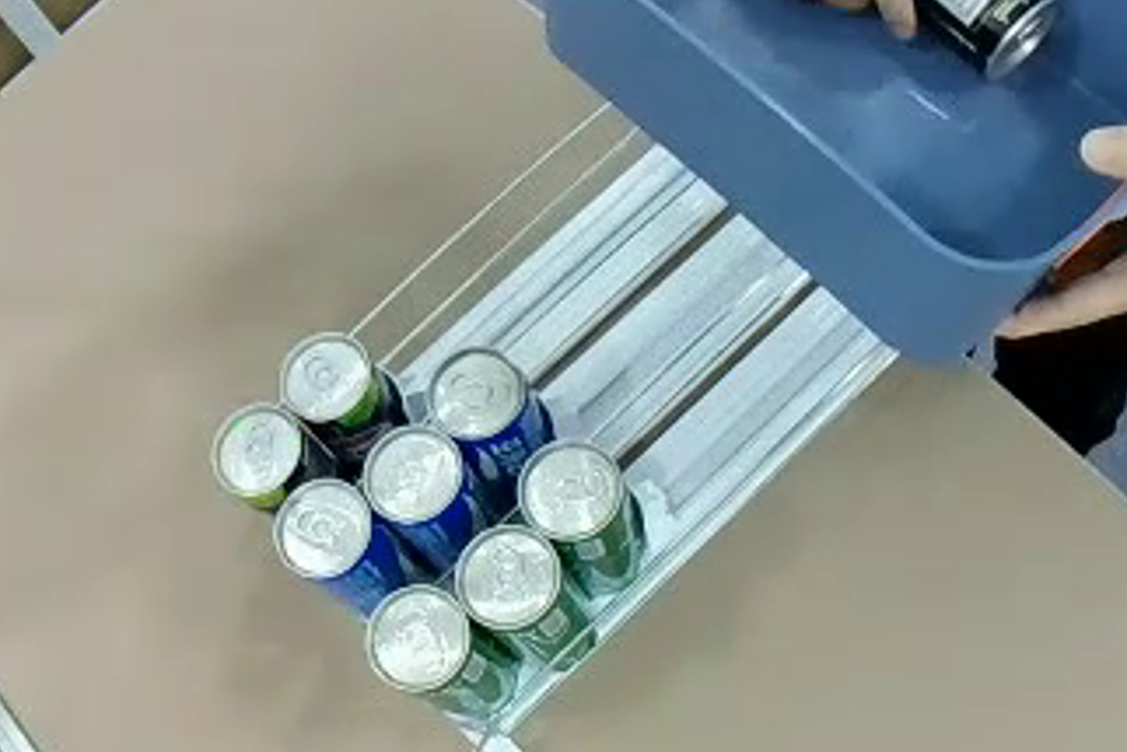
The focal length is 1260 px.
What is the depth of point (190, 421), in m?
0.81
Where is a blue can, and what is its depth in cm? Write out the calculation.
Pixel: (330, 540)
Edge pixels: (312, 578), (373, 516)
Size in the image = √((373 - 312)² + (578 - 516)²) = 87 px
True size ≈ 4.4 cm
Distance from the camera = focal length · true size / size in the image = 1260 · 4.4 / 87 = 63.7 cm
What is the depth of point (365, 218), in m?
0.83
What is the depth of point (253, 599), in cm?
76.5
